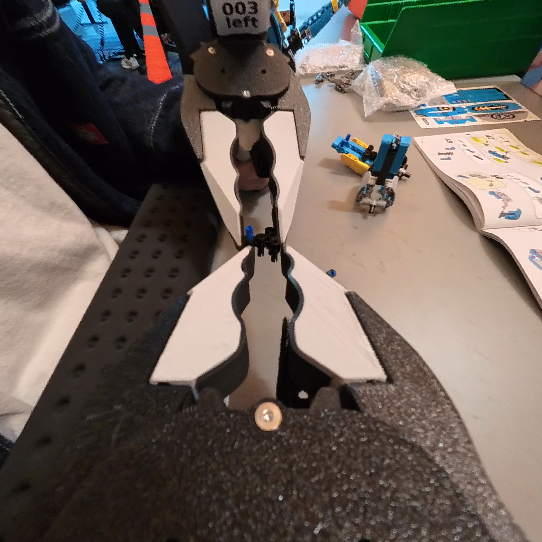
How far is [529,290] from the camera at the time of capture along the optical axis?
19.5cm

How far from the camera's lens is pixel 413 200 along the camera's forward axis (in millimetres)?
266

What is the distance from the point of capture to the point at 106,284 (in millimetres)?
206

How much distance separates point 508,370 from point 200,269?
0.26 metres

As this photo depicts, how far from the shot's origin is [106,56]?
9.061ft

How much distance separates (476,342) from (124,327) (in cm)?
27.6

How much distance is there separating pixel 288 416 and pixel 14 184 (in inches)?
10.34

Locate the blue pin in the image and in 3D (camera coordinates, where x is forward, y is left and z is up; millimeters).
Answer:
(249, 231), at (150, 14, 26)

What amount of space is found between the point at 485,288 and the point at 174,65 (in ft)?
10.92

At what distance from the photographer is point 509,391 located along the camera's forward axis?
0.513ft

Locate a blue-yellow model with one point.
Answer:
(378, 167)

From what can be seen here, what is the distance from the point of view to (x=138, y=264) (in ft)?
0.71

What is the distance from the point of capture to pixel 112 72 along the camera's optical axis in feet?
0.92

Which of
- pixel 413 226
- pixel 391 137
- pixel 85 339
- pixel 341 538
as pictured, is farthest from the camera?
pixel 413 226

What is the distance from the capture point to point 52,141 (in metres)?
0.21

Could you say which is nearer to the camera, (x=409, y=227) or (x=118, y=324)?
(x=118, y=324)

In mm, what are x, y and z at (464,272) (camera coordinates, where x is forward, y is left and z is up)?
(210, -178, -2)

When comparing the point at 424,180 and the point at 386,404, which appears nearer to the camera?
the point at 386,404

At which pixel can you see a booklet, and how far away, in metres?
(483, 181), 0.249 metres

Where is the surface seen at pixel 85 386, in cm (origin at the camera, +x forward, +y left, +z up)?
(15.9, 13.0, -8.1)
